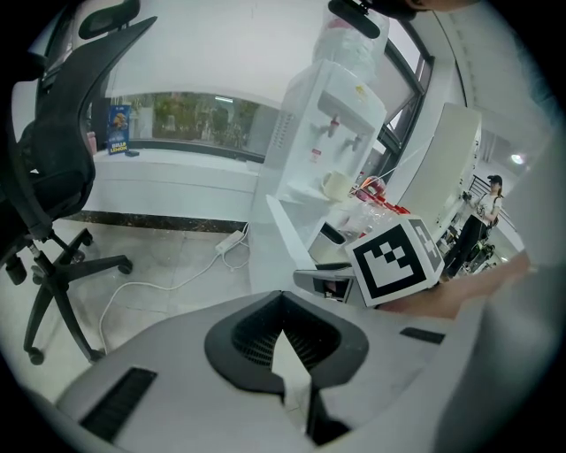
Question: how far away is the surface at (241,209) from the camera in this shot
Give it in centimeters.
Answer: Around 72.8 cm

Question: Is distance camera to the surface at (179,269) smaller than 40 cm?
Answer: No

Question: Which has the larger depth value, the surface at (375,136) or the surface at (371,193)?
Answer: The surface at (371,193)

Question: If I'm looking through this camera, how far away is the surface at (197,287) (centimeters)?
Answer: Around 48.6 cm

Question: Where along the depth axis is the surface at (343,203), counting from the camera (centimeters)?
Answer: Around 95.6 cm

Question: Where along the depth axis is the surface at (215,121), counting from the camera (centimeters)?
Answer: Around 68.1 cm

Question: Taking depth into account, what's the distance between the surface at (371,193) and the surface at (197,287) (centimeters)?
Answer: Around 146.6 cm

